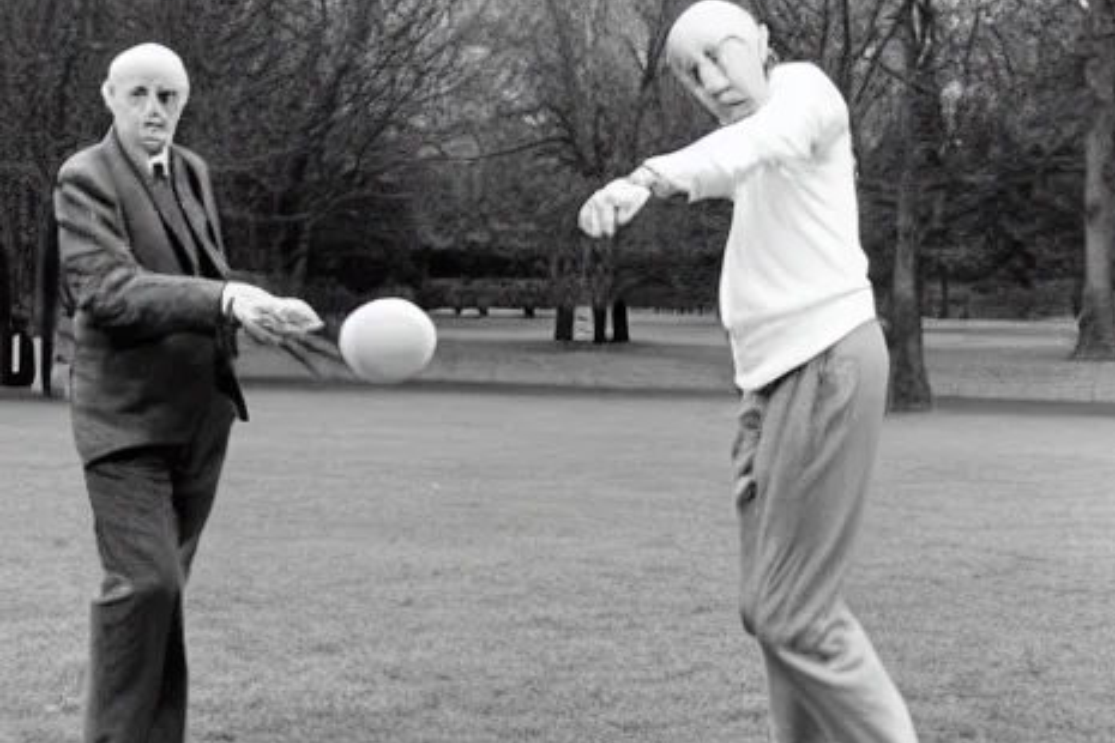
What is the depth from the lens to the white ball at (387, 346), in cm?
447.3
